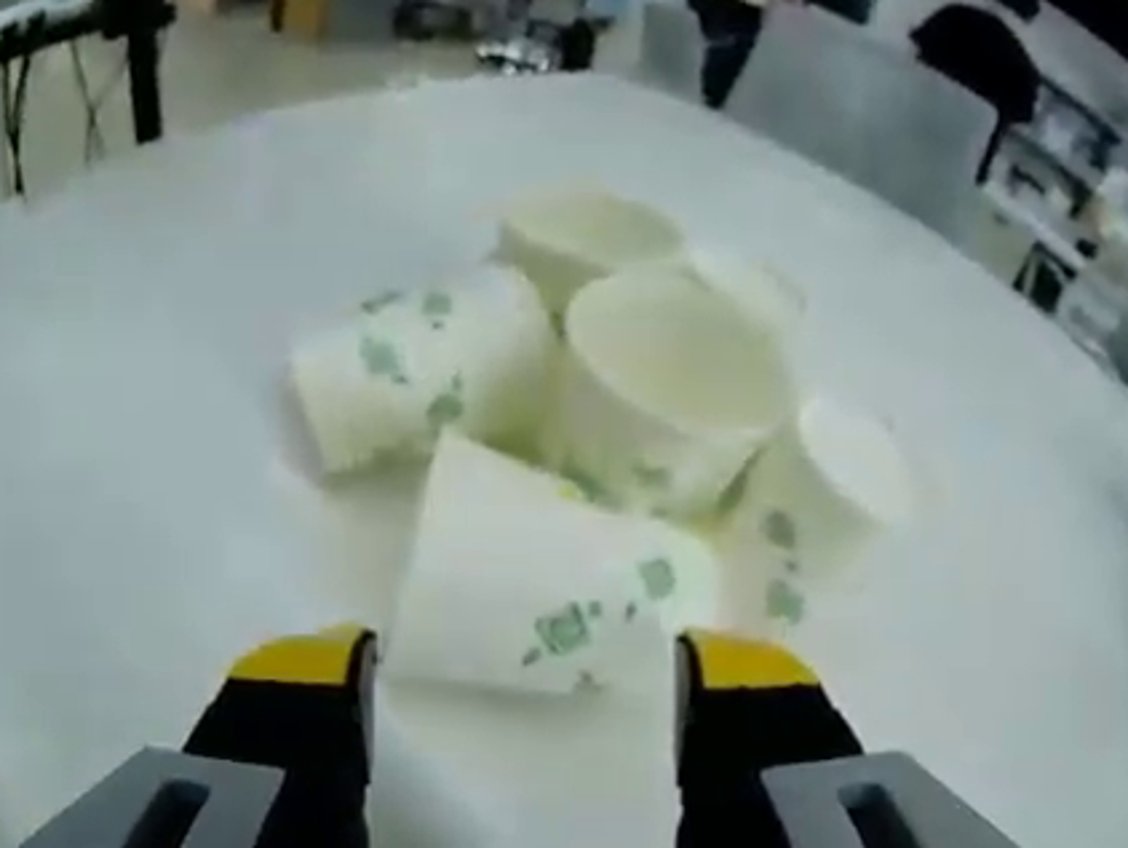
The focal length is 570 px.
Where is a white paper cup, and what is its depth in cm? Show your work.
Position in the image: (677, 383)
Endpoints: (566, 335), (749, 457)
Span in pixels = √((749 − 566)² + (457 − 335)²) = 220 px
Physical span ≈ 6.3 cm
Distance = focal length × physical span / span in pixels = 570 × 6.3 / 220 = 16.3 cm
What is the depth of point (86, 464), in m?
0.18
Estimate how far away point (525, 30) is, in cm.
424.8
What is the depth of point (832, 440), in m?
0.14
